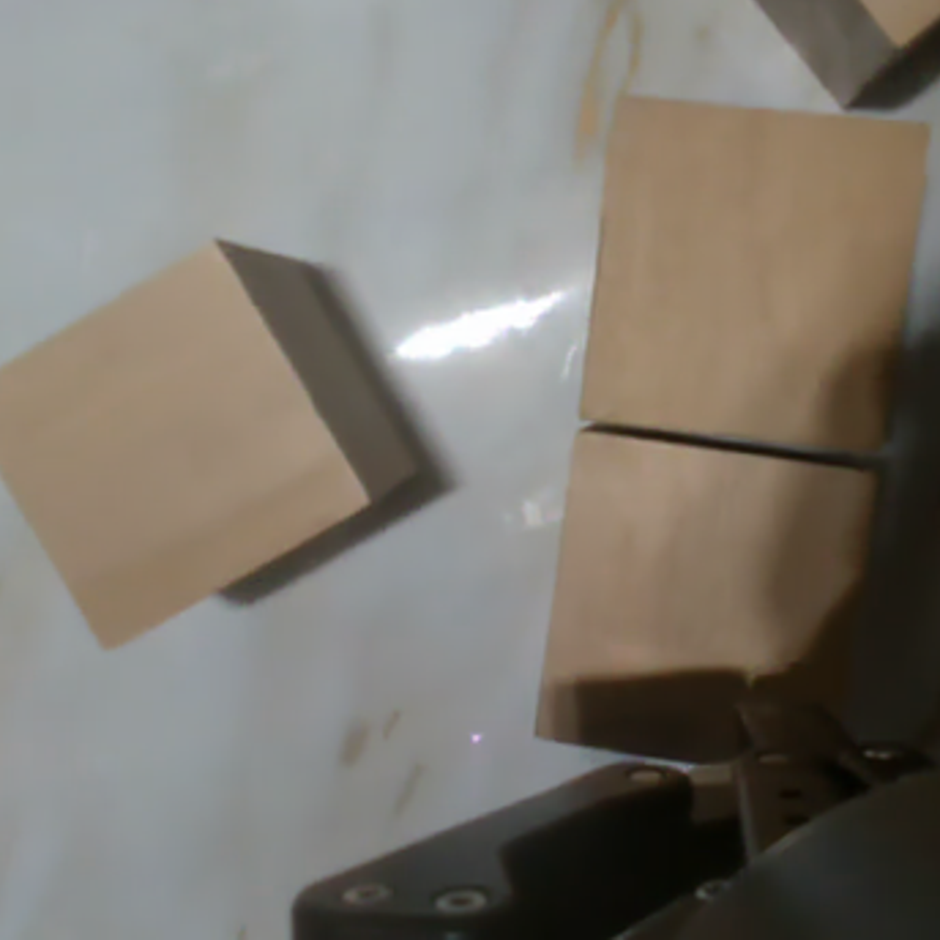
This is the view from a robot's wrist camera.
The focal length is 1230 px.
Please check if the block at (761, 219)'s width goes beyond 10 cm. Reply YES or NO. NO.
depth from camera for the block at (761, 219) Roughly 22.8 cm.
